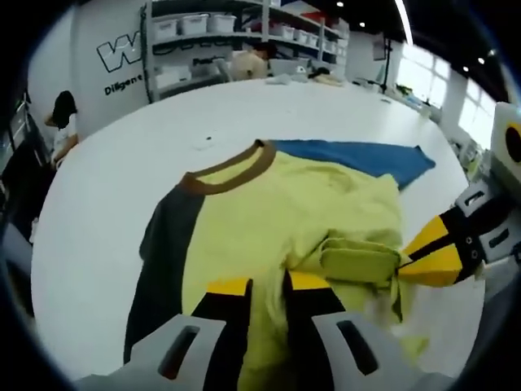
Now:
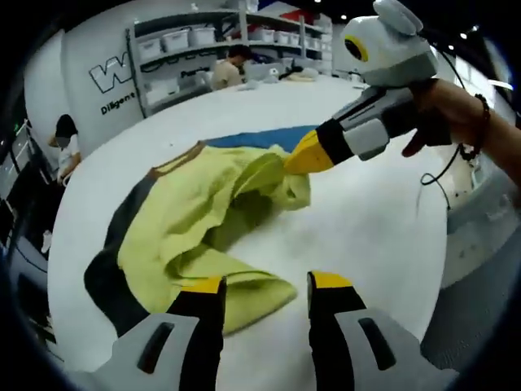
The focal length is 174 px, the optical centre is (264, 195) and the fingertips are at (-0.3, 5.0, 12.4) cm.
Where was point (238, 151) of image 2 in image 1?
[332, 169]
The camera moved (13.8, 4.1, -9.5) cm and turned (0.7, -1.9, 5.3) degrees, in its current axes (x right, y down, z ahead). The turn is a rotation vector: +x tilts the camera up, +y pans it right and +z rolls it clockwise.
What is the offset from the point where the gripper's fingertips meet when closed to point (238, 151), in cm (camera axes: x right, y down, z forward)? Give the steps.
Same point in image 1: (332, 169)
Lens distortion: small
Corrected for the turn = (332, 169) rotated by (-0.7, 1.9, -5.3) degrees = (336, 164)
Shift in x = 336 - 238 = 98 px
Pixels from centre = 336 - 264 = 72 px
Depth = (focal length * move right - pixels from centre * move ahead) / shift = (174 * 13.8 - 72 * (-9.5)) / 98 = (2401.2 - (-684)) / 98 = 3085.2 / 98 = 31.5 cm
Right of the camera ≈ -4.7 cm
Down from the camera ≈ -8.2 cm
Offset = (right, down, depth) - fingertips = (-4.7, -8.2, 31.5) - (-0.3, 5.0, 12.4) = (-4.4, -13.2, 19.1) cm
Between the fingers? no
